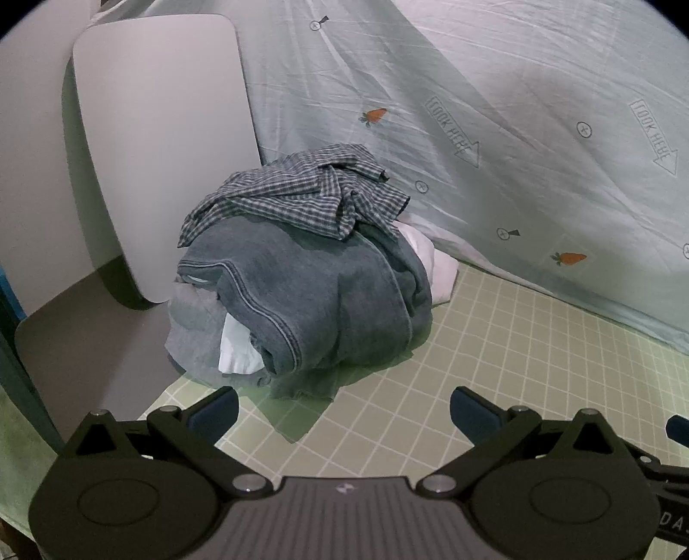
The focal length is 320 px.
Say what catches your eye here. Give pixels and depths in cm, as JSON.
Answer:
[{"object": "pale blue printed sheet", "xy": [495, 108], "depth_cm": 41.8}, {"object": "green checked mat", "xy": [495, 353], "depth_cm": 44.5}, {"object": "white rounded board", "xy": [159, 129], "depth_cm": 44.3}, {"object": "blue-white checked shirt", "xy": [302, 194], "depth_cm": 43.2}, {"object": "grey garment", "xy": [190, 315], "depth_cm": 38.3}]

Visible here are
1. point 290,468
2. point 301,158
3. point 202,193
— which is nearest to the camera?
point 290,468

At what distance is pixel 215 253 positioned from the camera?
0.391 m

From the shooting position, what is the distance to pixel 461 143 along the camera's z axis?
1.618 ft

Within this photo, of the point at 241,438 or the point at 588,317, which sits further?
the point at 588,317

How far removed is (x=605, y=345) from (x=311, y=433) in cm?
53.9

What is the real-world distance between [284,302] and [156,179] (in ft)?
1.254

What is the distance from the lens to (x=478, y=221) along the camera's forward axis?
1.885 ft

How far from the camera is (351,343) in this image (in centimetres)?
38.8

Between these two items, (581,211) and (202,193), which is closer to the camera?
(581,211)

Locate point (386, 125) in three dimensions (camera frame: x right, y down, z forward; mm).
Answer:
(84, -381, 568)

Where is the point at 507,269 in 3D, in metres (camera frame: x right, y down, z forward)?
(0.333, -0.088, 0.594)

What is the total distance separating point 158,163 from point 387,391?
548mm

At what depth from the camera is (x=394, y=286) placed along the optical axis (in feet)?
1.396

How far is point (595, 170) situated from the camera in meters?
0.379

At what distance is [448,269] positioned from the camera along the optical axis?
592 mm

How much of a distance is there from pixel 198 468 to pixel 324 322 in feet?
0.929

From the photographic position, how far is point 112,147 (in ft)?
1.229
